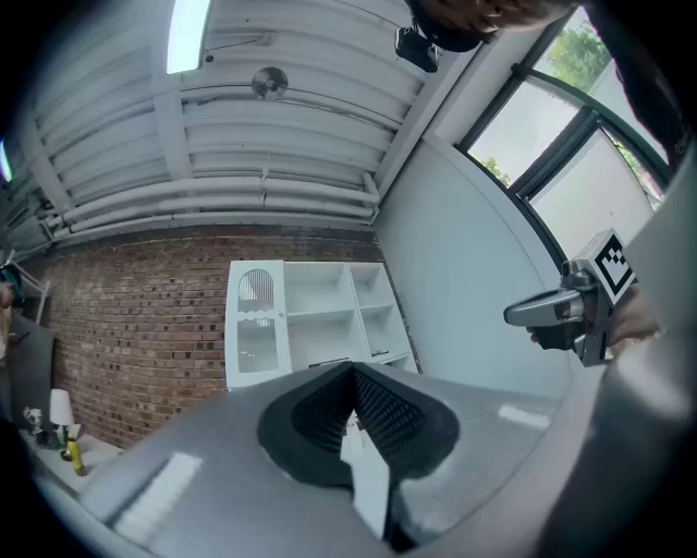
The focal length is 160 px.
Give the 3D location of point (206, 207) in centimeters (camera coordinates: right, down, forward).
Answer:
(-119.5, -59.8, 104.6)

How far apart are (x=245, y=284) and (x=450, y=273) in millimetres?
1266

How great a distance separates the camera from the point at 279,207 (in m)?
1.248

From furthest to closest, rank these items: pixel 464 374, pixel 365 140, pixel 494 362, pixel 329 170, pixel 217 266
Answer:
pixel 329 170, pixel 365 140, pixel 217 266, pixel 464 374, pixel 494 362

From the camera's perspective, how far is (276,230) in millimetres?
1386

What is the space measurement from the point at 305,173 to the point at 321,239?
25.24 inches

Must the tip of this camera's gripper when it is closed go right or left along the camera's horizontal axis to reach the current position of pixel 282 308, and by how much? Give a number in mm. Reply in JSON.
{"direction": "left", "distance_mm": 346}

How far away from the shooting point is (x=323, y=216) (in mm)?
1441

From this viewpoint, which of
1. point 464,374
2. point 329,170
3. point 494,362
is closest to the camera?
point 494,362

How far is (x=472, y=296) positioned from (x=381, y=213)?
121.4 centimetres

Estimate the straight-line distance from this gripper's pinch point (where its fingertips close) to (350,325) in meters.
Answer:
0.936

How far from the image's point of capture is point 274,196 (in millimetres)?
1174

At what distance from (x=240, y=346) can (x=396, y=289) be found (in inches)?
52.13

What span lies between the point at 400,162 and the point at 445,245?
33.24 inches

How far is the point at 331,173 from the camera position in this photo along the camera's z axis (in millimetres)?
1416

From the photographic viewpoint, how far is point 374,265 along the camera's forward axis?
115.4 centimetres

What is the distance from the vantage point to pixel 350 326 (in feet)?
3.335

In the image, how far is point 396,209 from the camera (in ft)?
4.797

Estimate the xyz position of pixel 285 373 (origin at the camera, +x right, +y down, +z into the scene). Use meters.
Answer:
(-0.285, 0.419, 0.647)

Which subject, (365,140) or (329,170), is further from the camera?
(329,170)

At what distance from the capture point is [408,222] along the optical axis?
1343 millimetres

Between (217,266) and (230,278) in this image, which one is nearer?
(230,278)

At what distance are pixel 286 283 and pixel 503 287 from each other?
1348 millimetres

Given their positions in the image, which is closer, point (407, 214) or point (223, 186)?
point (223, 186)

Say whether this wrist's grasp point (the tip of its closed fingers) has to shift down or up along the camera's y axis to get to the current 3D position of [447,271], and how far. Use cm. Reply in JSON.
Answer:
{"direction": "up", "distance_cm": 10.5}

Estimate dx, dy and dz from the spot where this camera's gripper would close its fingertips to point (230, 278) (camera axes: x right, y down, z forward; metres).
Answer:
(-0.640, -0.058, 0.648)

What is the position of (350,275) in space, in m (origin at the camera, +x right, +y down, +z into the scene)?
(0.001, -0.026, 1.047)
